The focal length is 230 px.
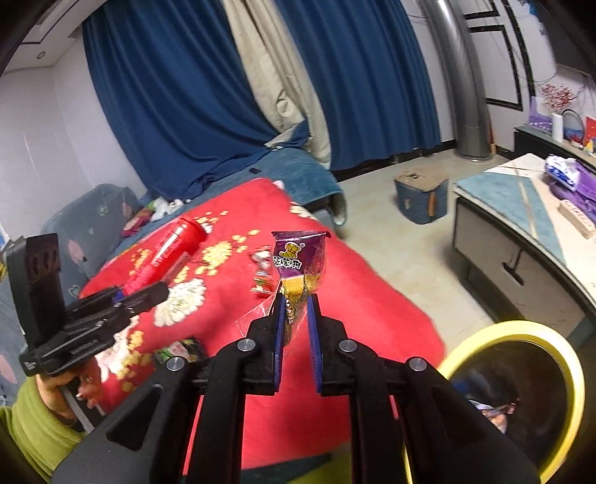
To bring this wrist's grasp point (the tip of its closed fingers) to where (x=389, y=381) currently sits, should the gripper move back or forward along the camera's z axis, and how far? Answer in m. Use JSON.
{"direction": "back", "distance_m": 0.067}

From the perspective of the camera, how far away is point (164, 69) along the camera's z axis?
1.121m

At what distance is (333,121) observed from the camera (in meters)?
1.598

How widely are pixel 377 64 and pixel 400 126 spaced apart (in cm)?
58.7

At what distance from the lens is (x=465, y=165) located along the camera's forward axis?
1.504 metres

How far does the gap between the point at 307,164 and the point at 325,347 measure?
108.9 centimetres

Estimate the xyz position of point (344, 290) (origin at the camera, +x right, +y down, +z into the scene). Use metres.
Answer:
(0.058, 0.054, 0.264)

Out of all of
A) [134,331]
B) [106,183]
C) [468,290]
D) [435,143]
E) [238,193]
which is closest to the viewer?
[134,331]

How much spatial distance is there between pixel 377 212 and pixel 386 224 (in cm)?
14.6

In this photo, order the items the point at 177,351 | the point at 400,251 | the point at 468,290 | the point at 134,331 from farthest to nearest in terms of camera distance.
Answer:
1. the point at 400,251
2. the point at 468,290
3. the point at 134,331
4. the point at 177,351

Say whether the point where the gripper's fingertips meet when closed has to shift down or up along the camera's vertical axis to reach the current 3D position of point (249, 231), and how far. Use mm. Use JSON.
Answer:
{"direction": "up", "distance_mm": 64}

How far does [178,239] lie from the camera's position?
0.181m

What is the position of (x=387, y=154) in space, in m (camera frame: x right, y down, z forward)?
(0.801, -0.791, 1.789)

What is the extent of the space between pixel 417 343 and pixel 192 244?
23.6 centimetres

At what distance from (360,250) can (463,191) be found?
67.0 centimetres

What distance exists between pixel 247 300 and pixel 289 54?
1721 millimetres

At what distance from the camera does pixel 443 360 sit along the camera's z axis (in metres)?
0.199

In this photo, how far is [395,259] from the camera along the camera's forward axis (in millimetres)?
1041

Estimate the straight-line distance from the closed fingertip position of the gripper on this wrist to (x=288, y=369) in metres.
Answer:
0.114

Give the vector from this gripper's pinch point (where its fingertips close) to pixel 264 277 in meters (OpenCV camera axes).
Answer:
(-0.044, 0.009, 0.180)

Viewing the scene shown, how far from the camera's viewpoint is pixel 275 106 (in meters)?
1.387

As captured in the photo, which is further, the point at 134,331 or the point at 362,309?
the point at 134,331

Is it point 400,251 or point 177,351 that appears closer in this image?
point 177,351

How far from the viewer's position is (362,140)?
5.561 ft

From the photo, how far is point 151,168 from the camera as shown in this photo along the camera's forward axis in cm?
138.2

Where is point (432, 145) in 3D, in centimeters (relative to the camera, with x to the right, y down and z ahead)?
(127.0, -92.2, 171.1)
